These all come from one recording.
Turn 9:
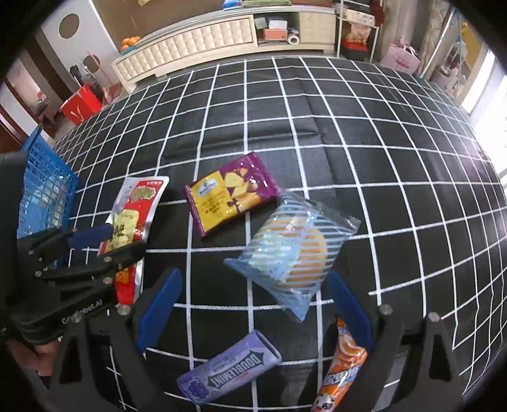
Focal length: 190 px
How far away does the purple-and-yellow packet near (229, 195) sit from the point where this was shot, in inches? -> About 6 inches
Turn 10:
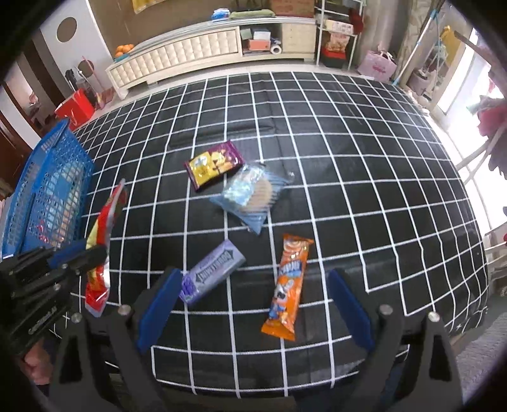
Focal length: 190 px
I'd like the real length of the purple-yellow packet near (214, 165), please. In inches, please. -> About 3 inches
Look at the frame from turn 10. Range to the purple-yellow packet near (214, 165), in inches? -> About 10 inches
